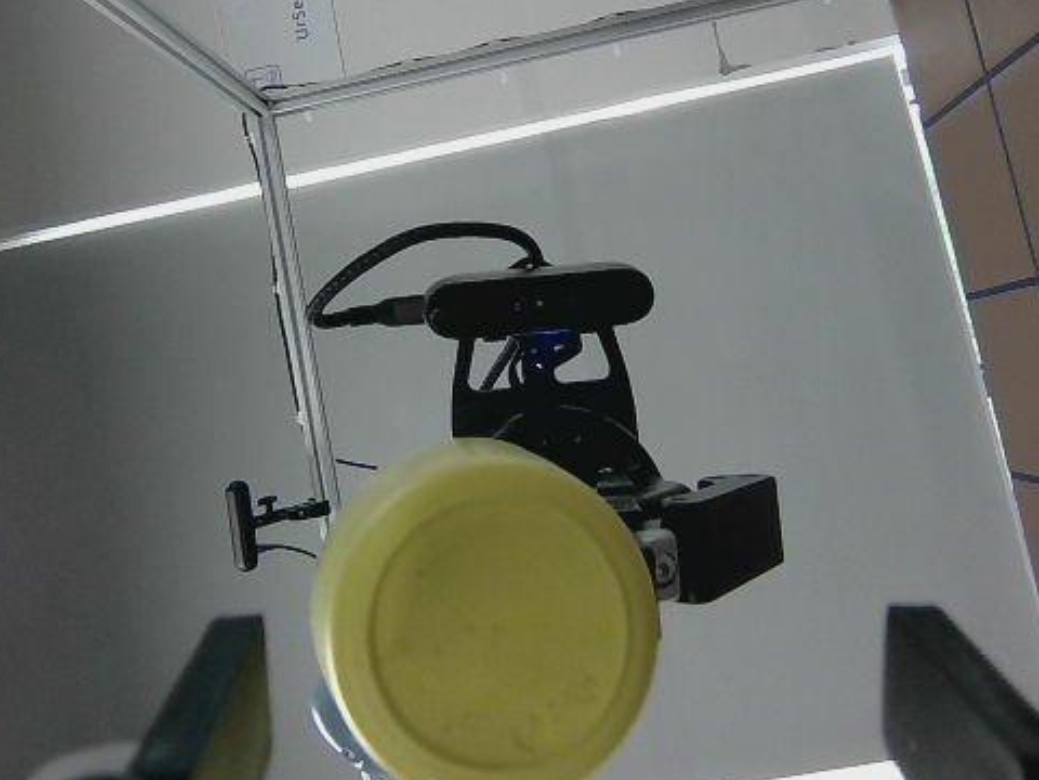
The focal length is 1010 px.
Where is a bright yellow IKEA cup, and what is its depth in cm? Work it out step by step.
Location: (488, 616)
Edges: (312, 615), (656, 615)
Apparent size = 656 - 312 = 344 px
Real size ≈ 7.0 cm
Distance = focal length · real size / apparent size = 1010 · 7.0 / 344 = 20.6 cm
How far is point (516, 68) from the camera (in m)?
1.499
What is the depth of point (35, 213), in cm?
278.9
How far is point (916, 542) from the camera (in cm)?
231.8
